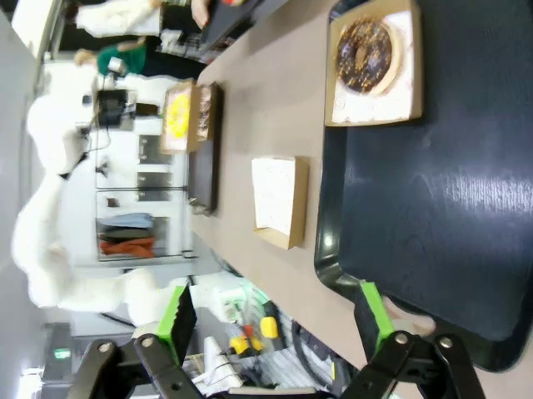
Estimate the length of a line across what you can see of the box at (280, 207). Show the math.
Physical size ≈ 14.6 cm
Opposite edges: (280, 157), (280, 247)
Apparent size = 247 − 157 = 90 px
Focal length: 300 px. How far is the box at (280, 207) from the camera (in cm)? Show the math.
Depth = focal length × physical size ÷ apparent size = 300 × 14.6 ÷ 90 = 48.7 cm
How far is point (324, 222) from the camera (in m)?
0.39
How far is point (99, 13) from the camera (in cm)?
171.0
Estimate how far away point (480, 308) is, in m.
0.21
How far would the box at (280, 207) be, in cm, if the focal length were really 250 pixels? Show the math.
Depth = focal length × physical size ÷ apparent size = 250 × 14.6 ÷ 90 = 40.6 cm
